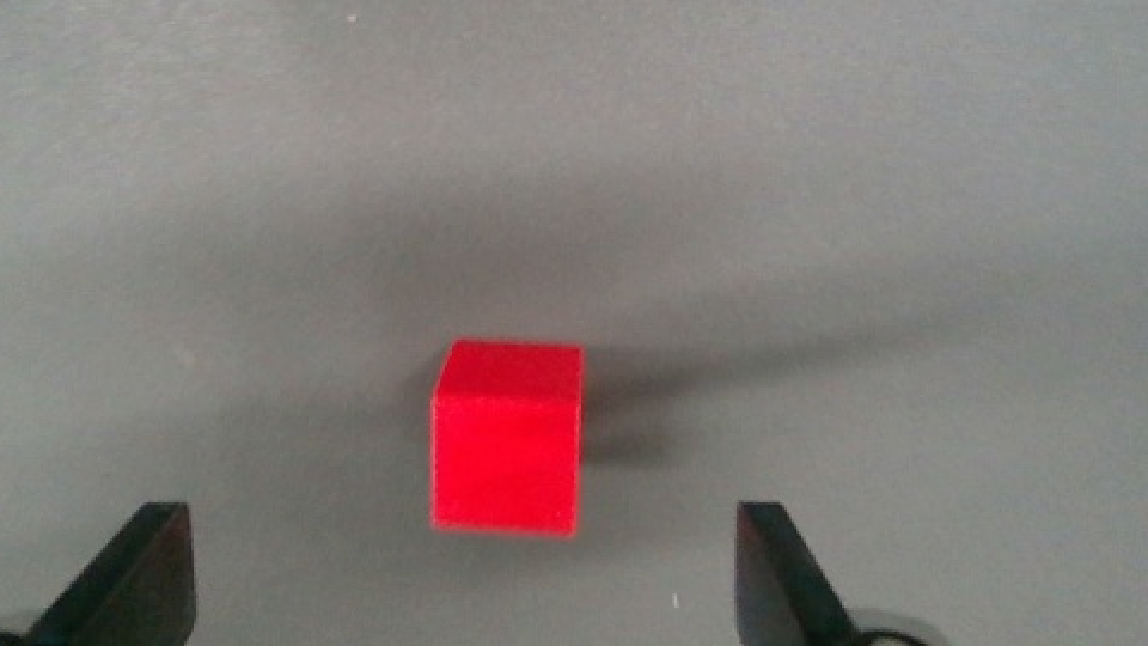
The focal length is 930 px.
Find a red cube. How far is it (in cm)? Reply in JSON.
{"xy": [508, 403], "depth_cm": 20.7}
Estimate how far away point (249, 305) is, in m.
0.244
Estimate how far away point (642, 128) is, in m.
0.226
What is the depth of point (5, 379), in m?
0.254
